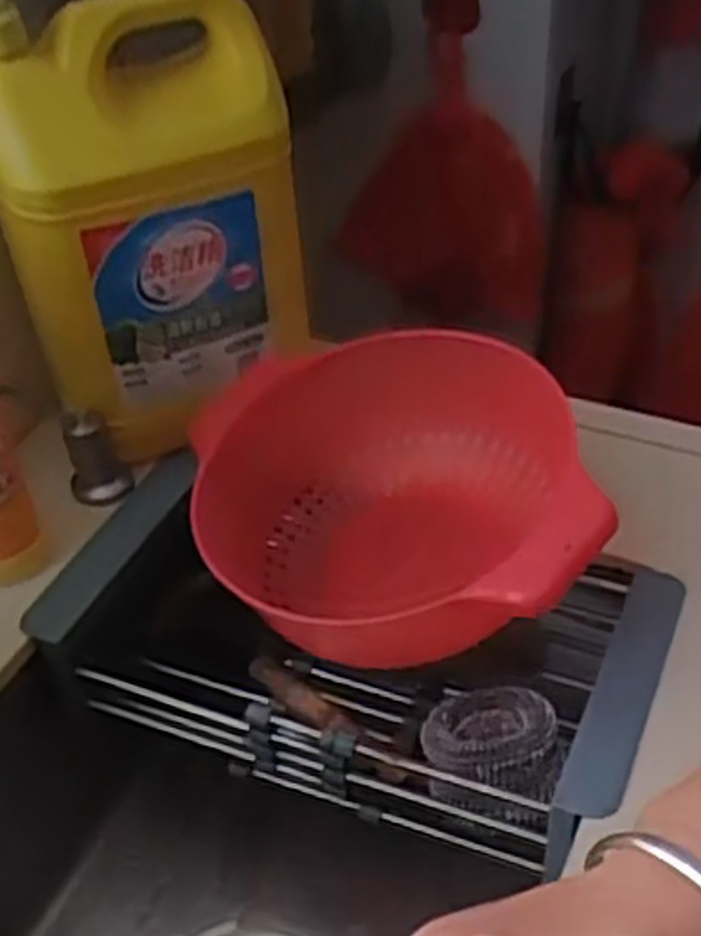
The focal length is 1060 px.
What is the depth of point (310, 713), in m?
0.660
